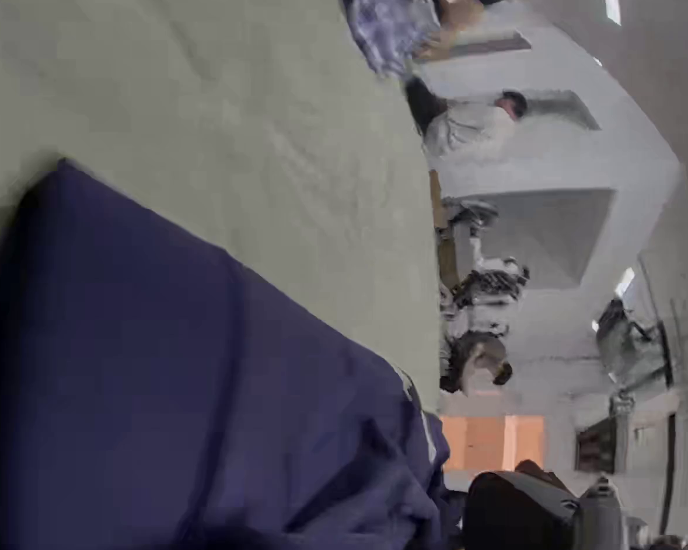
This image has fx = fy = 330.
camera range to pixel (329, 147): 0.3 meters
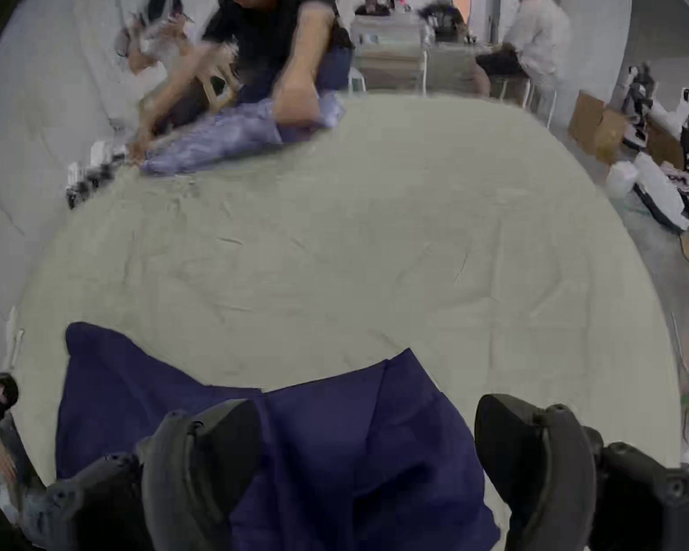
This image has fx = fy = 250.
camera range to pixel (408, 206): 0.3 meters
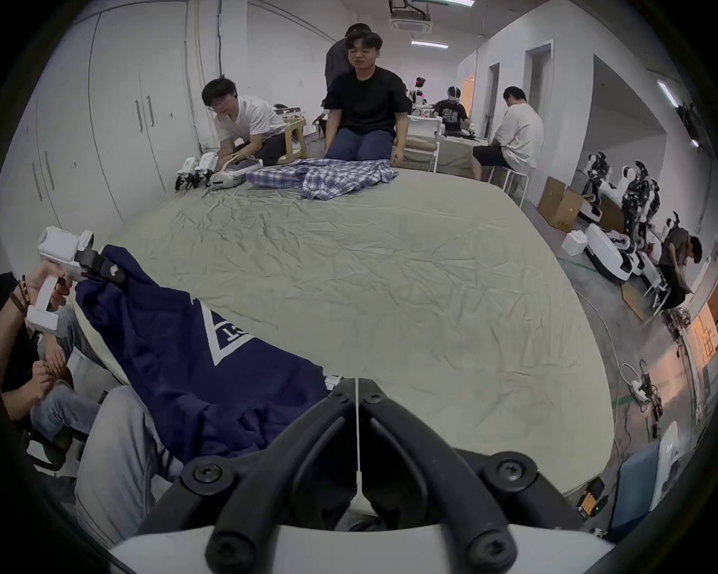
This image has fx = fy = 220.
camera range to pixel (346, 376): 0.3 meters
